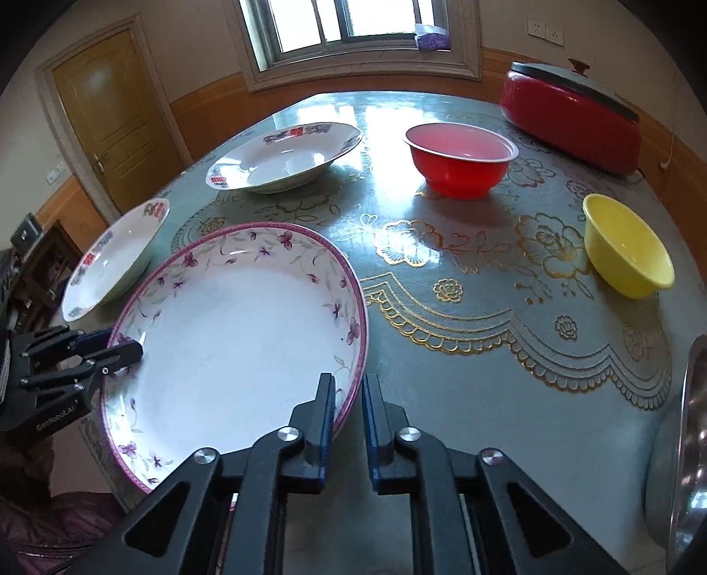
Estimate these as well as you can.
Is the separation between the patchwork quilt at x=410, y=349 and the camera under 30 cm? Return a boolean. I don't see a patchwork quilt.
closest to cam between the spot at pixel x=212, y=377 and the spot at pixel x=404, y=430? the spot at pixel x=404, y=430
Which object, the table at x=464, y=274 or the spot at pixel x=348, y=291, has more distance to the camera? the table at x=464, y=274
Which is farther away in this picture, the spot at pixel x=344, y=496 or the spot at pixel x=417, y=113? the spot at pixel x=417, y=113
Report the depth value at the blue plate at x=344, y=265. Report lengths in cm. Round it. I can't see the blue plate here.
